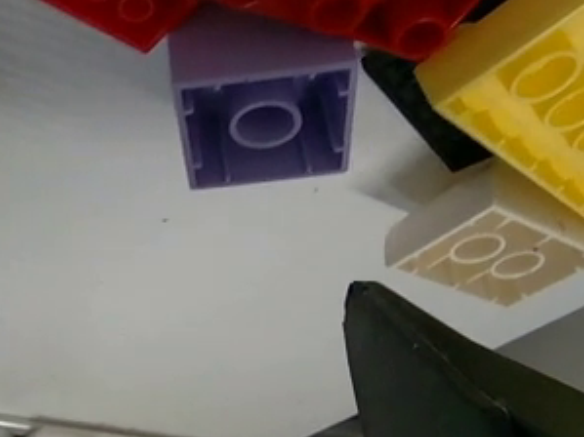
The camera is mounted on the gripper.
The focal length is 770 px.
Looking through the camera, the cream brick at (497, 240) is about 18.9 centimetres away.
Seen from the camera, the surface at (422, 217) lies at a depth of 19.1 centimetres.
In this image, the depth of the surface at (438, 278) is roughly 20.2 centimetres.
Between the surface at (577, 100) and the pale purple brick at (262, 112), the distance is 6.0 centimetres.
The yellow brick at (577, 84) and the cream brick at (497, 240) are 5.3 centimetres apart.
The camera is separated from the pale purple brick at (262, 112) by 14.2 centimetres.
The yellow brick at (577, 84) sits 14.5 centimetres from the camera.
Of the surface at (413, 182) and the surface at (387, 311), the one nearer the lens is the surface at (387, 311).
